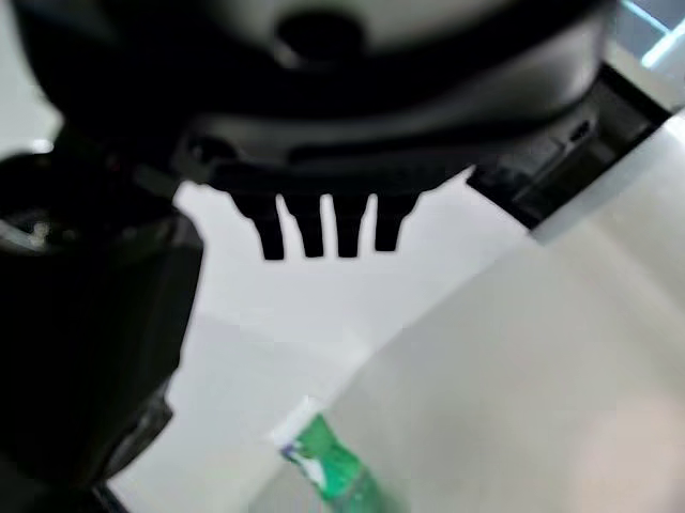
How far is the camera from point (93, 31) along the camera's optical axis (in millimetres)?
43

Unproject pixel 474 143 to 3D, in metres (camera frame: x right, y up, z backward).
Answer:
(0.023, 0.021, -0.056)

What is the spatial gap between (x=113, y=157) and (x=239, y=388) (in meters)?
0.646

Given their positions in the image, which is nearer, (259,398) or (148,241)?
(148,241)

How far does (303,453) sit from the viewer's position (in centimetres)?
26.3

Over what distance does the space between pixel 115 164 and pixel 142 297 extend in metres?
0.026

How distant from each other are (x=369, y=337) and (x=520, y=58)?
767 millimetres

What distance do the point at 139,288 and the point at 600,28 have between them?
85mm

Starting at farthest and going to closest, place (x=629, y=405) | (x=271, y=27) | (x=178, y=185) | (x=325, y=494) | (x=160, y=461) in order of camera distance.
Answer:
(x=160, y=461) → (x=325, y=494) → (x=629, y=405) → (x=178, y=185) → (x=271, y=27)

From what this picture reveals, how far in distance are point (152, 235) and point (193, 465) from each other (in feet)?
2.080

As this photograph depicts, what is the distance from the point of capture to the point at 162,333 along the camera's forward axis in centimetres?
7.4

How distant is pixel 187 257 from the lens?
0.070m

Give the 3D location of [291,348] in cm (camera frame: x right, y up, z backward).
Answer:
(-10.8, -17.8, -70.2)

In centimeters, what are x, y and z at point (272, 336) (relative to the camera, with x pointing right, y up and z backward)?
(-15.0, -15.0, -70.2)

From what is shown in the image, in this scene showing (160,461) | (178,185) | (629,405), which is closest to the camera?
(178,185)

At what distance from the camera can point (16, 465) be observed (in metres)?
0.073

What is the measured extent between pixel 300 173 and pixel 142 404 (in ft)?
0.226

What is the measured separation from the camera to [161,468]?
529 millimetres

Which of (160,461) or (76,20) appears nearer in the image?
(76,20)

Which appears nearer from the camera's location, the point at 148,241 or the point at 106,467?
the point at 148,241

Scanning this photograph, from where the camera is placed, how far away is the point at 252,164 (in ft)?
0.198

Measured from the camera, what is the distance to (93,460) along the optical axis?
77 mm

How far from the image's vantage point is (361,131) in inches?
2.09
